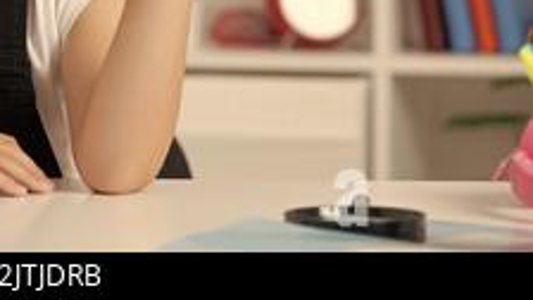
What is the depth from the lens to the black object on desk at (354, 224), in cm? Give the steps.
Edges: (286, 210), (426, 228)
Real span across the line of sight: about 8.8 cm
Apparent span = sqrt((426 - 286)^2 + (228 - 210)^2) = 141 px
Focal length: about 2880 px
Distance from the camera = focal length * real span / apparent span = 2880 * 8.8 / 141 = 179.7 cm
